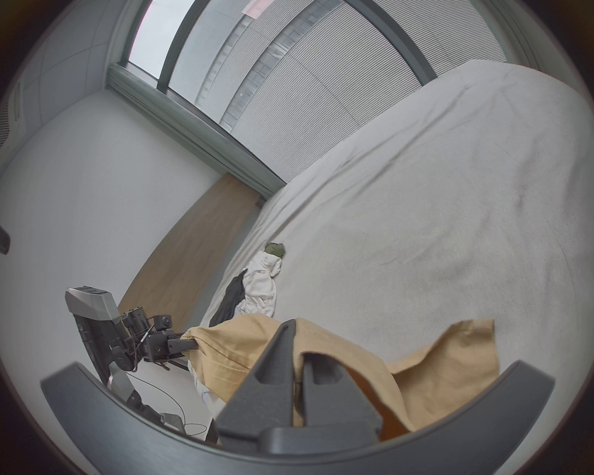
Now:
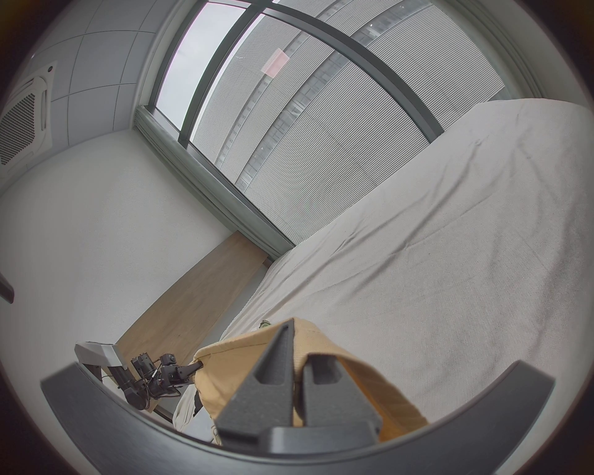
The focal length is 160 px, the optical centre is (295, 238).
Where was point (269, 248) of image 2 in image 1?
[262, 187]
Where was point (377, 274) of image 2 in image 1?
[375, 178]
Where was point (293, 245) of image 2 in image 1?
[285, 183]
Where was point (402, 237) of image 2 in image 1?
[395, 151]
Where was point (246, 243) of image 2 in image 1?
[237, 184]
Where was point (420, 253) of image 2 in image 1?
[412, 158]
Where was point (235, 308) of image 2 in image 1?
[234, 247]
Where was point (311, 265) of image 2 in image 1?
[309, 190]
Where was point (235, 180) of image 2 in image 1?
[221, 121]
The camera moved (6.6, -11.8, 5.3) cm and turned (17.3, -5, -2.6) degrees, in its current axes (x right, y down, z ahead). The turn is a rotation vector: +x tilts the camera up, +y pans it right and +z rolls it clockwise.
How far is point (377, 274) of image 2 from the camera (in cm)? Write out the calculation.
Match in image 1: (375, 178)
Lens distortion: too large to triangulate
Depth by eye: about 35.9 cm
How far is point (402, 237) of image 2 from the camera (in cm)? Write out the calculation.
Match in image 1: (395, 151)
Lens distortion: too large to triangulate
Depth by eye: about 37.3 cm
